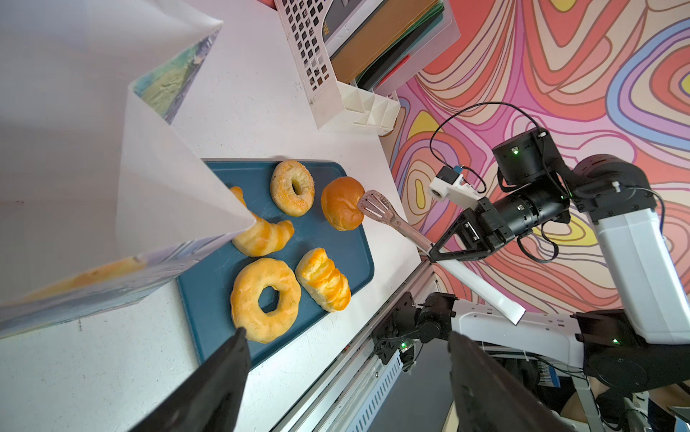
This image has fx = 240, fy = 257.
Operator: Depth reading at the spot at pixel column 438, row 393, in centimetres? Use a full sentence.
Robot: In camera coordinates, the spot at pixel column 438, row 393 has a depth of 63.7 cm.
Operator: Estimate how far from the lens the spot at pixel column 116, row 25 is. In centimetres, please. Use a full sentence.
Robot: The spot at pixel column 116, row 25 appears at a camera distance of 10.2 cm.
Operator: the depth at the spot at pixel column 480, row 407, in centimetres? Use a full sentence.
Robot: The distance from the camera to the spot at pixel column 480, row 407 is 7.6 cm.
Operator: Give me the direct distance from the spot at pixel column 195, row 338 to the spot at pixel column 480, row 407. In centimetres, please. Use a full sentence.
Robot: The Euclidean distance from the spot at pixel column 195, row 338 to the spot at pixel column 480, row 407 measures 31.1 cm.
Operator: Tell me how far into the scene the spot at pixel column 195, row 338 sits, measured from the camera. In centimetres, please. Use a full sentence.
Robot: The spot at pixel column 195, row 338 is at a depth of 28.3 cm.
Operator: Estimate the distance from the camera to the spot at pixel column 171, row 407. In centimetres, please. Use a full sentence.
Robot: The spot at pixel column 171, row 407 sits 6.2 cm from the camera.
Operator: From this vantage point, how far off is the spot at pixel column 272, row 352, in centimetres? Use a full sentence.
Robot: The photo places the spot at pixel column 272, row 352 at a depth of 34.2 cm.
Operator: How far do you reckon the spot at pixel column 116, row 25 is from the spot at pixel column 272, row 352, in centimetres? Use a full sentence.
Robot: The straight-line distance between the spot at pixel column 116, row 25 and the spot at pixel column 272, row 352 is 35.3 cm.
